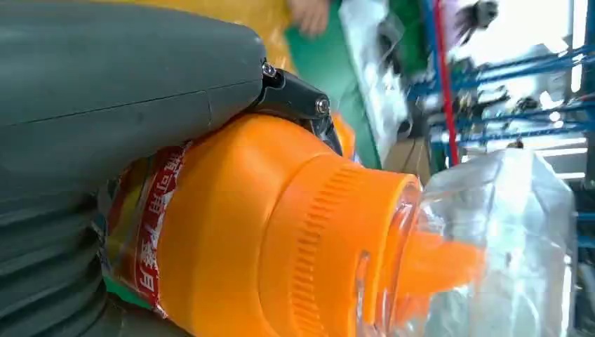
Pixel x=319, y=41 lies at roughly 65.6 centimetres from the camera.
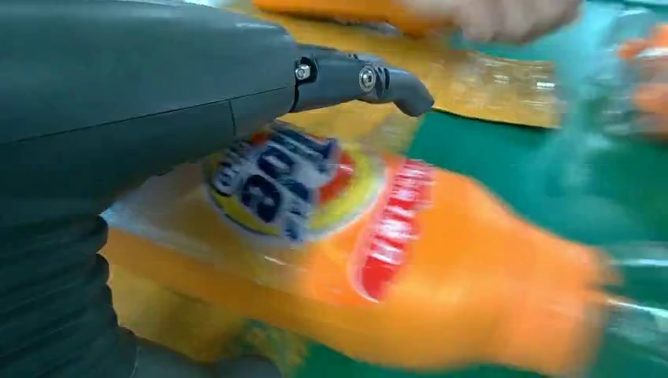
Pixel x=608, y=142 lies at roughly 25.6 centimetres from the camera.
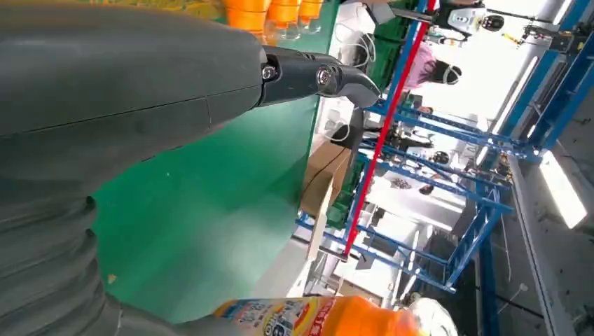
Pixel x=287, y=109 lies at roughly 76.0 centimetres from the camera.
